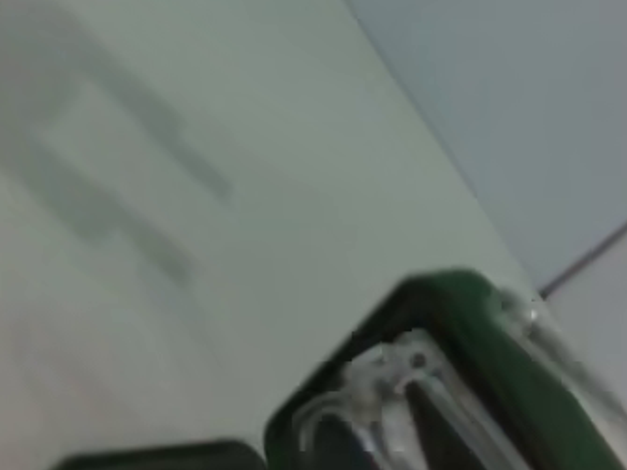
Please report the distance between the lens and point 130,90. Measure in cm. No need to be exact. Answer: 38 cm.
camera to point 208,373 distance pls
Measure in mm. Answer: 307 mm.
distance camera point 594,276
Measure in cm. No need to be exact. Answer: 53 cm.
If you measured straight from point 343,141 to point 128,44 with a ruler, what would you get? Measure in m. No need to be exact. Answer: 0.12 m.
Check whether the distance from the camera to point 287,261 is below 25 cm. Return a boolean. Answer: False
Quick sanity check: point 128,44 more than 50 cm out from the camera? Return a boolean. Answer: False
